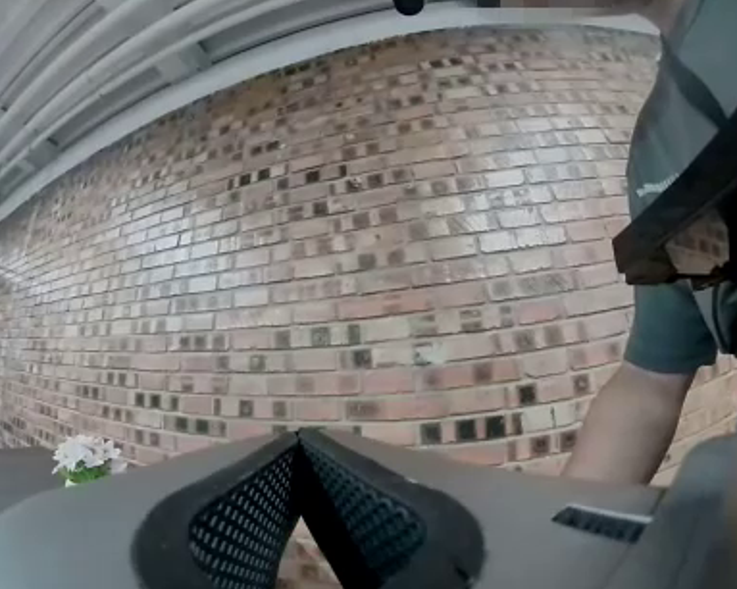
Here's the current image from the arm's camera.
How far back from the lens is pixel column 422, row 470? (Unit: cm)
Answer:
7.5
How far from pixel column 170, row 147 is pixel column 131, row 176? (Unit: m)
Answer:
0.249
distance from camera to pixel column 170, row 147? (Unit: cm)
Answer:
100.4
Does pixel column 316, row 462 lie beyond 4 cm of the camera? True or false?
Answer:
True
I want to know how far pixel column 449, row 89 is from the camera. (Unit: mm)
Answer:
873
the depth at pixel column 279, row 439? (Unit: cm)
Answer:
9.5
